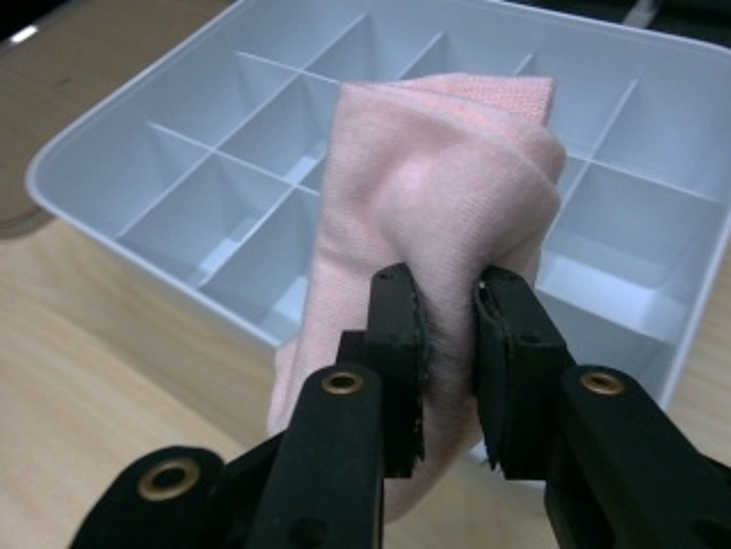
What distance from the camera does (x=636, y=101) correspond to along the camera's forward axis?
0.856 feet

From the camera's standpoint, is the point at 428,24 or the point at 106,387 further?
the point at 428,24

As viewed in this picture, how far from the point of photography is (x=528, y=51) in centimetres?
27.9

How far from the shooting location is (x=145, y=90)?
28.4cm

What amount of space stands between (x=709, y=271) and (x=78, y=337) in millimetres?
318

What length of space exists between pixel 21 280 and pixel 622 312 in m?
0.36

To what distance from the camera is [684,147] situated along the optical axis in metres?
0.26

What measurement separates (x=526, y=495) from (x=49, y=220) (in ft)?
1.14

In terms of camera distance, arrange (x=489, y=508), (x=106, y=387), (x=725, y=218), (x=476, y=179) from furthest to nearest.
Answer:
(x=106, y=387), (x=489, y=508), (x=725, y=218), (x=476, y=179)

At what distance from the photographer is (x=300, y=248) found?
0.921 feet

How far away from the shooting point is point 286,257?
27.4cm

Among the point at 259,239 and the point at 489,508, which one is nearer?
the point at 489,508

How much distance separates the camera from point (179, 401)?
0.26 m

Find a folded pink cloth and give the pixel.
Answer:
[421,207]

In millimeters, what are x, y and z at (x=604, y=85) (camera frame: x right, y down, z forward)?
(133, -105, 266)

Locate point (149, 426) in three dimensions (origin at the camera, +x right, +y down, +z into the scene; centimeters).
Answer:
(-10.9, 7.7, 25.9)

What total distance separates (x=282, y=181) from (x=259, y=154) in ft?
0.19

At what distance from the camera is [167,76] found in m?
0.29
